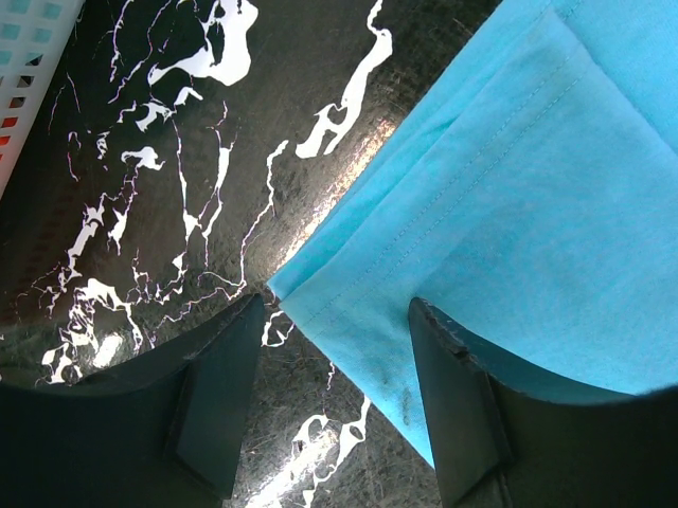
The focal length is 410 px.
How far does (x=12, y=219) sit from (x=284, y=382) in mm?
174

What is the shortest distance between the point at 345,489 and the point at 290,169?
0.470 ft

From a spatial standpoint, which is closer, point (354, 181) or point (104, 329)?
point (354, 181)

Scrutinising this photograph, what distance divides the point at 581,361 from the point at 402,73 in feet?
0.373

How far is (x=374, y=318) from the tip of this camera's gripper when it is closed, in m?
0.017

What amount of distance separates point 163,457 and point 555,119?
5.16 inches

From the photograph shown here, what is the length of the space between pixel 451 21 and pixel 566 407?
122 mm

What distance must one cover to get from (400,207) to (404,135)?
2.4 centimetres

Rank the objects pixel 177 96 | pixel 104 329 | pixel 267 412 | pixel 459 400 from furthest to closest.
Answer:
pixel 104 329
pixel 267 412
pixel 177 96
pixel 459 400

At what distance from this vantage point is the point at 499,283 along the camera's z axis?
0.455 ft

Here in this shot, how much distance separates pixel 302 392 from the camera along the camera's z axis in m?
0.182

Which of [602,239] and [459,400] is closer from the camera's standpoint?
[459,400]

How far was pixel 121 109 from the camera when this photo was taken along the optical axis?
0.179 metres

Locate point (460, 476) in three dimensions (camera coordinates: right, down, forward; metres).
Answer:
(0.027, 0.050, 0.093)

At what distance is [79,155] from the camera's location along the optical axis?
193mm

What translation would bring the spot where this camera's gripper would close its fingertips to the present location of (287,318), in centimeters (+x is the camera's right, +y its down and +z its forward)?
(-2.1, 0.6, 2.6)

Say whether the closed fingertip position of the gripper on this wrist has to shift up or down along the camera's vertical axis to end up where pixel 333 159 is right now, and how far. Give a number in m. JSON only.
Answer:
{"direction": "up", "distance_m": 0.056}

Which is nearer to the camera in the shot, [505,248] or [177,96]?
[505,248]

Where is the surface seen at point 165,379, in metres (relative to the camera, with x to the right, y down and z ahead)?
(-0.032, 0.022, 0.075)

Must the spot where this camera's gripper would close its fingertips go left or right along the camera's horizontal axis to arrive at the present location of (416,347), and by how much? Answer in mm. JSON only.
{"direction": "right", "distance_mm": 29}

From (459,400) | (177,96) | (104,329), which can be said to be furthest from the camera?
(104,329)

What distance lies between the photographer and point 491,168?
0.130 meters

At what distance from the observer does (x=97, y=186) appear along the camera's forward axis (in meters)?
0.194

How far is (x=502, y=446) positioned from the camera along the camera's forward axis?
0.069m

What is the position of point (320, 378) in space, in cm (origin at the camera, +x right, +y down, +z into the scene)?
(-0.9, 5.2, 17.7)

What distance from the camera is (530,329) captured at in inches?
5.49

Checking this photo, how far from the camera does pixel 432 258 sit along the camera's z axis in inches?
5.65
